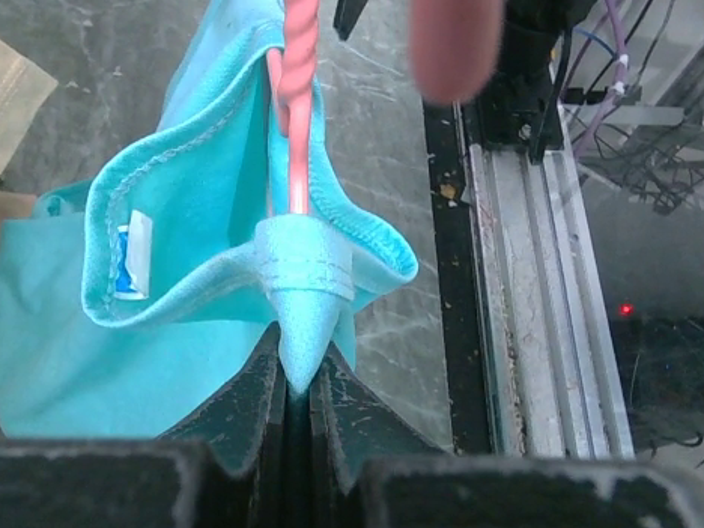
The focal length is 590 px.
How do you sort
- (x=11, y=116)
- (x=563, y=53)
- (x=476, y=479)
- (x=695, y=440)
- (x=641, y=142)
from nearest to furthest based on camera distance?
(x=476, y=479), (x=11, y=116), (x=563, y=53), (x=695, y=440), (x=641, y=142)

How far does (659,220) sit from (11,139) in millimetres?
993

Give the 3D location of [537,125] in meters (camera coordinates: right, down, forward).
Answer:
(0.159, -0.119, 0.518)

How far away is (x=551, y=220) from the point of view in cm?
49.4

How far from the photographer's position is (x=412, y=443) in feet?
0.27

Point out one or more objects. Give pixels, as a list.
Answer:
- thin pink hanger (298, 84)

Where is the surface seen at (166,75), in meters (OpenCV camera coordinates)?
(-0.171, -0.173, 0.529)

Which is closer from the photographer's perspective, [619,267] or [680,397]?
[680,397]

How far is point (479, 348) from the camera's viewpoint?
1.485ft

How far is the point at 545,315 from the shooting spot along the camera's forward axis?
1.505 feet

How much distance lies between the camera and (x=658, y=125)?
1.08 metres

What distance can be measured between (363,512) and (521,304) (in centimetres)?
44.4

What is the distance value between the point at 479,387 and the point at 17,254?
34.6 centimetres

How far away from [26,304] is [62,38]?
293 mm

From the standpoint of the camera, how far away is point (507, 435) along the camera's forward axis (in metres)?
0.41

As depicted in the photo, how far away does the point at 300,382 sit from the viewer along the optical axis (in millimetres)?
106

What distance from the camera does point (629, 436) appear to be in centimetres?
42.0

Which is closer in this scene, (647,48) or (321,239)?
(321,239)
